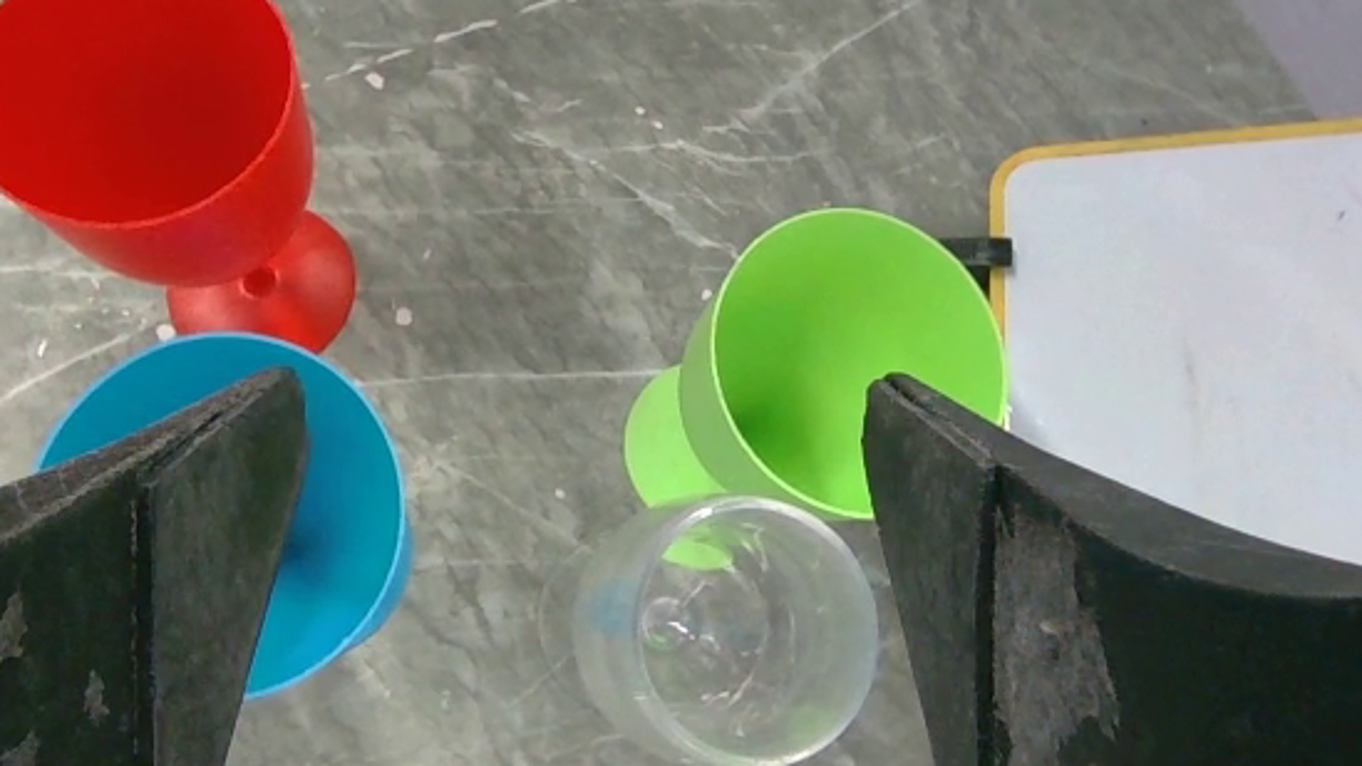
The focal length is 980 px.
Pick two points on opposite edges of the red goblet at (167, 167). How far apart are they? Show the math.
Real size ≈ 8.0 cm
Opposite edges: (96, 259), (282, 21)
Size in the image = √((282 - 96)² + (259 - 21)²) = 302 px
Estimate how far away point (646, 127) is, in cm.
45.3
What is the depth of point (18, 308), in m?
0.385
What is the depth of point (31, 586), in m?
0.076
